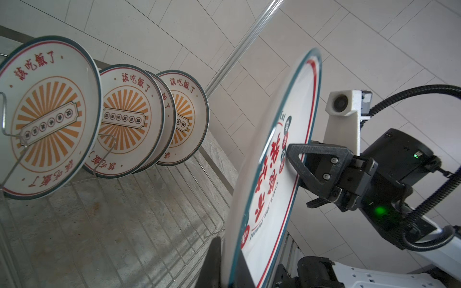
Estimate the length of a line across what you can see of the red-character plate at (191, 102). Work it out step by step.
Real size: about 18.4 cm
Edges: (183, 72), (183, 161)
Size in the image = 161 - 72 = 89 px
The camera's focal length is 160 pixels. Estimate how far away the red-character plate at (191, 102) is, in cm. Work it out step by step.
Depth = focal length * real size / size in the image = 160 * 18.4 / 89 = 33.1 cm
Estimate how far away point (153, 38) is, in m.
0.531
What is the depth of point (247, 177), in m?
0.066
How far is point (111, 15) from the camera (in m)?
0.430
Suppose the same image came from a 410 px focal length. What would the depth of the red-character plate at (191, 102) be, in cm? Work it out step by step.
Depth = focal length * real size / size in the image = 410 * 18.4 / 89 = 84.8 cm
